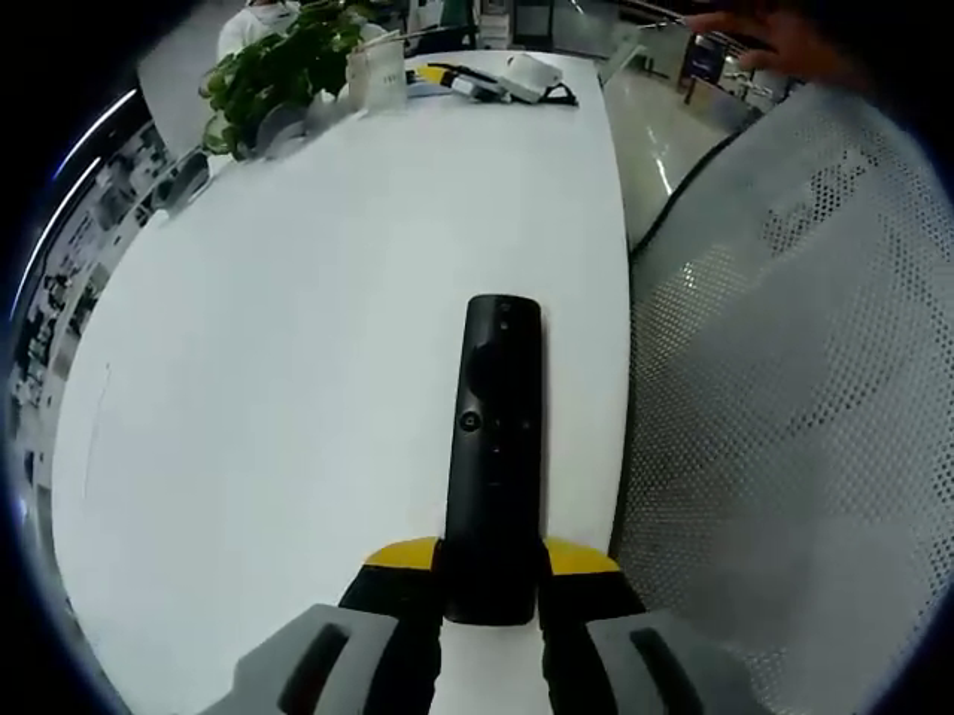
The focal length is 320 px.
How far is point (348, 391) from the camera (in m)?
0.15
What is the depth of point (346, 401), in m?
0.15
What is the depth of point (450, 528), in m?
0.11
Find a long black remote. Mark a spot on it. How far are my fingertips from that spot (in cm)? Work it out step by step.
Where the fingertips would meet: at (485, 498), depth ≈ 12.4 cm
Long black remote: at (492, 550), depth ≈ 10.2 cm
Ahead = object depth - fingertip depth = 10.2 - 12.4 = -2.2 cm
Right of the fingertips ≈ 0.3 cm
Down from the fingertips ≈ 1.2 cm
Distance = √(ahead² + right² + down²) = √((-2.2)² + 0.3² + 1.2²) = 2.5 cm
